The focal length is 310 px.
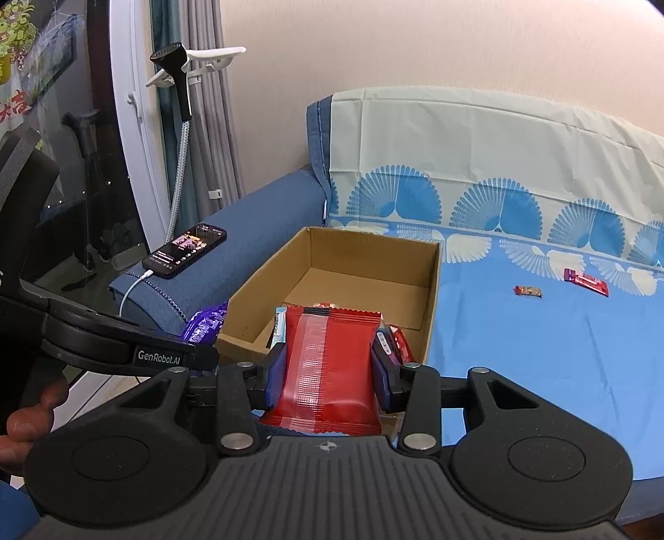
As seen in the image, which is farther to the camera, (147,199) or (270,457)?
(147,199)

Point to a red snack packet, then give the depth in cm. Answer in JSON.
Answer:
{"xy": [328, 370], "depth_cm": 12.9}

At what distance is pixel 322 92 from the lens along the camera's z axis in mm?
941

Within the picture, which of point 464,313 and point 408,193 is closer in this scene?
point 464,313

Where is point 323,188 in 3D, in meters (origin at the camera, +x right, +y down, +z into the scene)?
(-0.019, -0.260, 0.885)

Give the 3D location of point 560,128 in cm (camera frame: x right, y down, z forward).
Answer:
(63.3, -41.0, 60.1)

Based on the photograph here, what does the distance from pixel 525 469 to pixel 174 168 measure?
1185mm

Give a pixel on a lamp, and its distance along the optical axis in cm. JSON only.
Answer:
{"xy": [183, 83], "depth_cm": 72.5}

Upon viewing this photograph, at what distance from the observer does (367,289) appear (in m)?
0.625

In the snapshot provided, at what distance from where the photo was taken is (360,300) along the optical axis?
595 millimetres

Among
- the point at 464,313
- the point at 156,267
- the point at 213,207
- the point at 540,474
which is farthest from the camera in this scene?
the point at 213,207

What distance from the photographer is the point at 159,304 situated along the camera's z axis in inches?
16.25

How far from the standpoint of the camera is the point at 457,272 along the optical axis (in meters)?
0.699

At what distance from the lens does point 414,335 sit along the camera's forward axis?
503 millimetres

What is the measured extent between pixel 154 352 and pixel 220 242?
43.2 centimetres

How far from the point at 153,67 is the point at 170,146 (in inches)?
14.60

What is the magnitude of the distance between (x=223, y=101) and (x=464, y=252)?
1034 millimetres

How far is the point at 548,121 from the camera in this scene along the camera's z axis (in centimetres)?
61.1

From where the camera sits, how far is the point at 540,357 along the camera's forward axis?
0.449 meters
